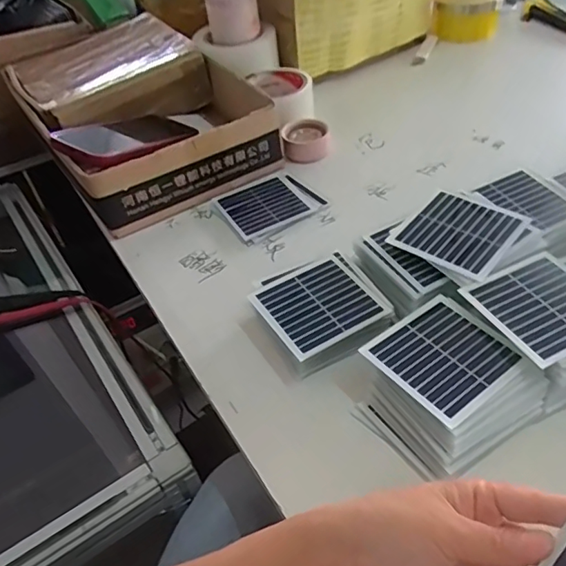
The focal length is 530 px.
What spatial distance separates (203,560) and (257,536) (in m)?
0.037

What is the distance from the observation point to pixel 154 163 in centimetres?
56.8

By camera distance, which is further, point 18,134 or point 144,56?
point 18,134

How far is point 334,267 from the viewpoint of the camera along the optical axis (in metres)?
0.468

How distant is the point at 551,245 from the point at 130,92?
20.98 inches

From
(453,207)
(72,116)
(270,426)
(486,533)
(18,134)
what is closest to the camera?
(486,533)

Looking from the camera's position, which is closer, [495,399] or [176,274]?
[495,399]

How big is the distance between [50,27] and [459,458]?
0.843 meters

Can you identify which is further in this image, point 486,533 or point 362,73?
point 362,73

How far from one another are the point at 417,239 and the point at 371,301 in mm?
70

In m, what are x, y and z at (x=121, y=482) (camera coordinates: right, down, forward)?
(-0.136, 0.168, 0.439)

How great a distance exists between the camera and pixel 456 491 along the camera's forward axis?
0.286 m

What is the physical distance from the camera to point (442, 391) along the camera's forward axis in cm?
35.6

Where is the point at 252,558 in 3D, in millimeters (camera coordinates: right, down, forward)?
(-18, 161, 297)

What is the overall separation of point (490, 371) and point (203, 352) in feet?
0.808

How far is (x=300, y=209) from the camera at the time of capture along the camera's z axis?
59.1 centimetres

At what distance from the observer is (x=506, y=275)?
415 mm

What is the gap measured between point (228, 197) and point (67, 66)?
341 mm

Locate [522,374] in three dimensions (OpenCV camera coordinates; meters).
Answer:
(0.168, 0.064, 0.361)

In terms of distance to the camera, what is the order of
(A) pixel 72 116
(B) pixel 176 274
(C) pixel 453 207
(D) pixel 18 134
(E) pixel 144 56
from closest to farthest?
(C) pixel 453 207 < (B) pixel 176 274 < (A) pixel 72 116 < (E) pixel 144 56 < (D) pixel 18 134

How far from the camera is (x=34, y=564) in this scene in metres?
0.399

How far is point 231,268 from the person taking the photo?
21.42 inches

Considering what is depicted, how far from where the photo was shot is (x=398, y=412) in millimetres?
371
